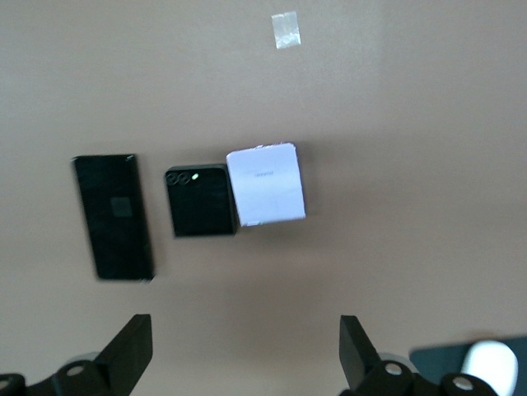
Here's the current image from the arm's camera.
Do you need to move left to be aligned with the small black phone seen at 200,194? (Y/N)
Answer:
Y
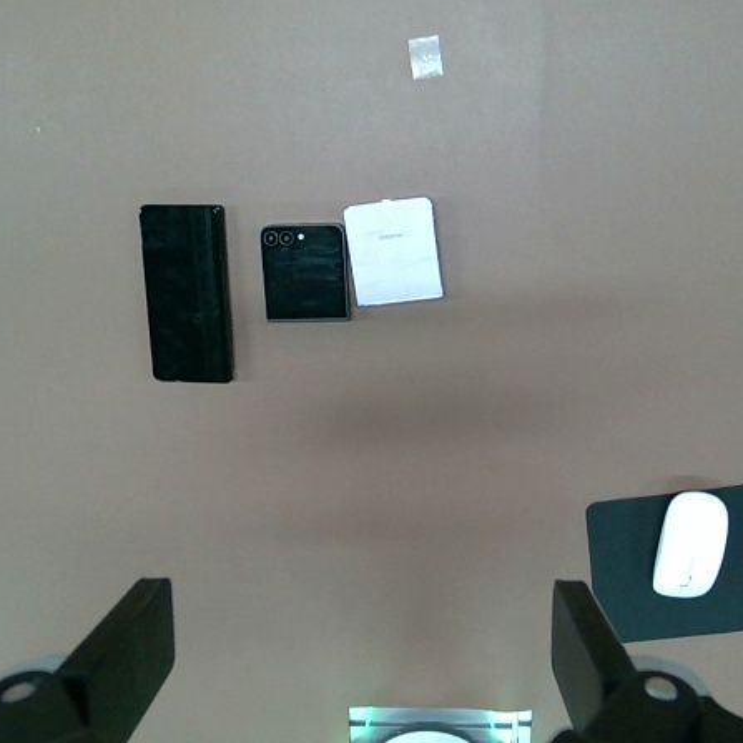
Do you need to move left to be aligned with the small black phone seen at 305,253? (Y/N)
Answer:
Y
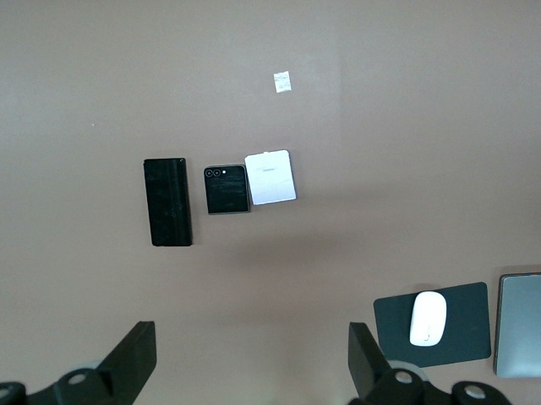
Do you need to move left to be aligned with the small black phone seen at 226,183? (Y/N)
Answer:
Y
